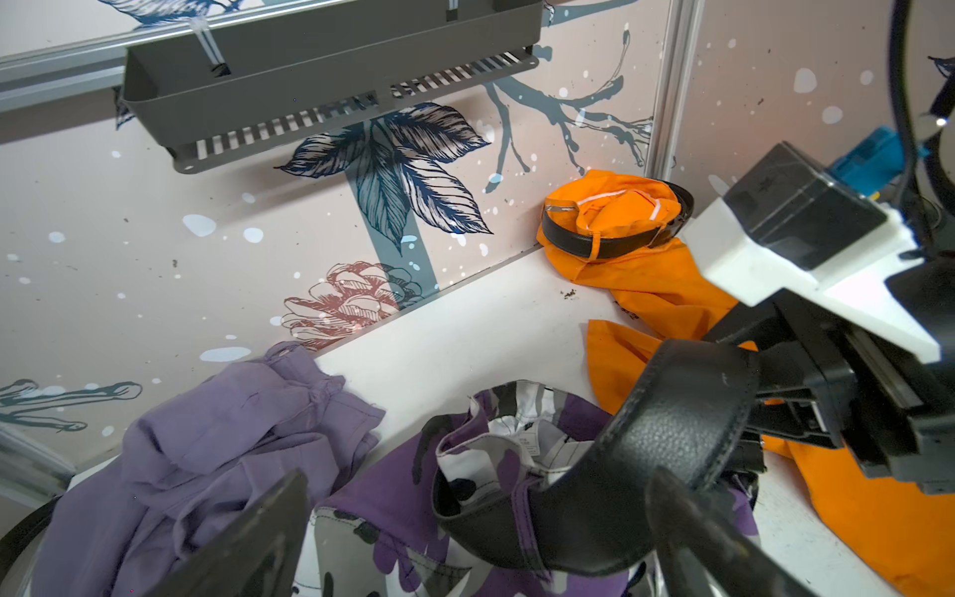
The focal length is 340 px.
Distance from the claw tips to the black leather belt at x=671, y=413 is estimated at 0.08 m.
